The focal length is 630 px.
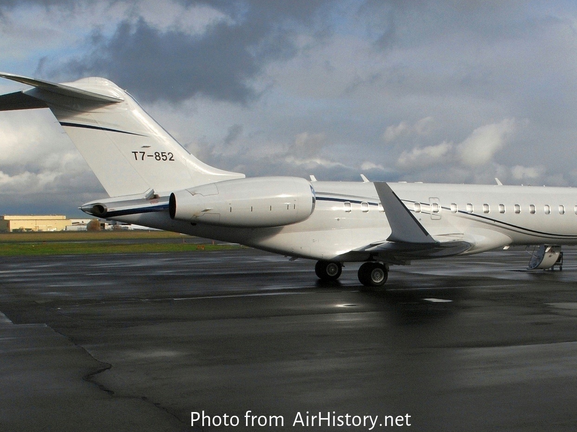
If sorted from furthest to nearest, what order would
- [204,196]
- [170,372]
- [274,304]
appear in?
[204,196]
[274,304]
[170,372]

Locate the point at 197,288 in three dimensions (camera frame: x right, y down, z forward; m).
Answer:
(-2.62, 2.08, 18.28)

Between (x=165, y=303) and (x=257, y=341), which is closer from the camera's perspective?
(x=257, y=341)

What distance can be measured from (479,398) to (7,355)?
6290 millimetres

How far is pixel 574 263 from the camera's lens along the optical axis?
96.9 feet

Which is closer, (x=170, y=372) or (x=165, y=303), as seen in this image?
(x=170, y=372)

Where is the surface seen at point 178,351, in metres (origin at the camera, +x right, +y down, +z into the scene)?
(-1.56, 1.93, 9.03)

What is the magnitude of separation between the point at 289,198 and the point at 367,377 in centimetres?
1066

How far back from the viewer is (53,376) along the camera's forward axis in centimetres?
752

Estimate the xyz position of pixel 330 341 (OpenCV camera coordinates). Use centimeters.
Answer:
(65, 193, 973)

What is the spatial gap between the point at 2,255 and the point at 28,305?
95.4 feet

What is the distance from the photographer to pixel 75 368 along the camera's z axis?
7921 millimetres

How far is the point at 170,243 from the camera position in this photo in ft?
193

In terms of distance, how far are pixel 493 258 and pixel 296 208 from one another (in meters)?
20.3

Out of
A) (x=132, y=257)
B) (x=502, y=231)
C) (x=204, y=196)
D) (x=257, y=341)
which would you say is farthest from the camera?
(x=132, y=257)

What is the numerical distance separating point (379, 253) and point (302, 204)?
111 inches

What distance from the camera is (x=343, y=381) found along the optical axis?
7.16 m

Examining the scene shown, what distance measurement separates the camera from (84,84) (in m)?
17.4

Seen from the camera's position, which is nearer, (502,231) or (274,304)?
(274,304)

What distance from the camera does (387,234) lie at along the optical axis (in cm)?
1994

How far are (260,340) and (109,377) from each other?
2.88 metres

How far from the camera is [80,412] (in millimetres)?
5982

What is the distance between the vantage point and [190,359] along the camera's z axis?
846cm
